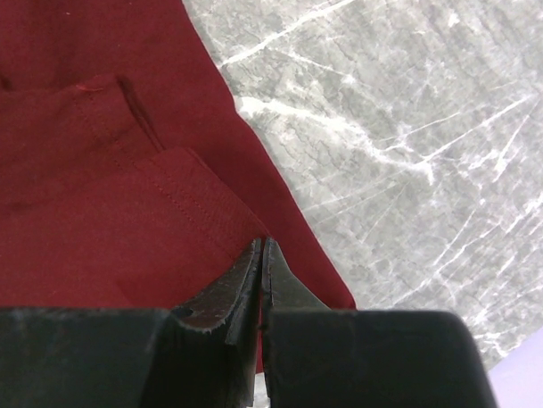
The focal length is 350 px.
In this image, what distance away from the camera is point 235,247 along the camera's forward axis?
0.214 meters

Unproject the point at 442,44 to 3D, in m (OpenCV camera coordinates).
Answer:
(0.111, -0.104, 0.224)

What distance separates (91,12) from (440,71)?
209 mm

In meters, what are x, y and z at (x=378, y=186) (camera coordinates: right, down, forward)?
(0.076, -0.013, 0.248)

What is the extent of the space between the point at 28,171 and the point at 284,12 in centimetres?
16.3

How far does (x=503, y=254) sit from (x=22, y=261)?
363 mm

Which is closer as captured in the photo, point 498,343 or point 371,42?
point 371,42

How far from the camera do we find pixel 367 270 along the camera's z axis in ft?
0.890

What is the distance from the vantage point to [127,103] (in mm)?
182

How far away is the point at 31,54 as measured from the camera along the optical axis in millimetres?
165

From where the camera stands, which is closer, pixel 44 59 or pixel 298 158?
pixel 44 59

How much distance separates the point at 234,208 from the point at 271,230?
1.20 inches

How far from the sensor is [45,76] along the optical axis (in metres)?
0.170

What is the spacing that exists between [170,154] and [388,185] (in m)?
0.150

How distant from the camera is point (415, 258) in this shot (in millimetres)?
280

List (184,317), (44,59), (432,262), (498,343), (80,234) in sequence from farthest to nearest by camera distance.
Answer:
(498,343)
(432,262)
(80,234)
(44,59)
(184,317)

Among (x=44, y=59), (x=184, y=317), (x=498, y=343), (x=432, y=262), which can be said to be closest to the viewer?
(x=184, y=317)

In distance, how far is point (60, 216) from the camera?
0.638ft

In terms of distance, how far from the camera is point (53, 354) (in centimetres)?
3.2

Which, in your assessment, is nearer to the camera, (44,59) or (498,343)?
(44,59)

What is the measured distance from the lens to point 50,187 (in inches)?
7.57

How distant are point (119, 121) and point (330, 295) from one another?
0.179 m

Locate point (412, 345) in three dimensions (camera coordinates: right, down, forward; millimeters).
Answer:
(13, 13, 31)
